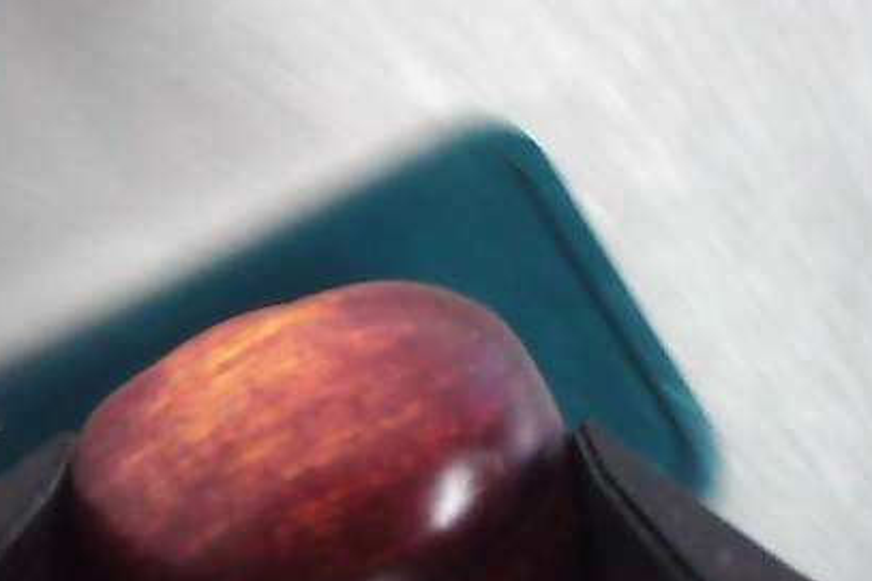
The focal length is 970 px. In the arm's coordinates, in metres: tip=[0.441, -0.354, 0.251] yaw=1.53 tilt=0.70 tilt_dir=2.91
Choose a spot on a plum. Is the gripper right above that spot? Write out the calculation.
Plum: pixel (333, 509)
Spot straight below the gripper: (338, 458)
Error right in the image: about -0.006 m
Error up in the image: about -0.007 m
Image right, in the arm's axes = (cos(yaw), sin(yaw)) = (cos(1.53), sin(1.53)) = (0.041, 0.999)
Image up, in the arm's axes = (-sin(yaw), cos(yaw)) = (-0.999, 0.041)
Move = error right * image right + error up * image up = -0.006 * (0.041, 0.999) + (-0.007) * (-0.999, 0.041) = (0.007, -0.006) m
Goal = tip + move = (0.441, -0.354) + (0.007, -0.006) = (0.448, -0.360) m
Length of the move = sqrt(0.007^2 + (-0.006)^2) = 0.009 m
Lined up (within 0.02 m)? 0.009 < 0.02, so yes
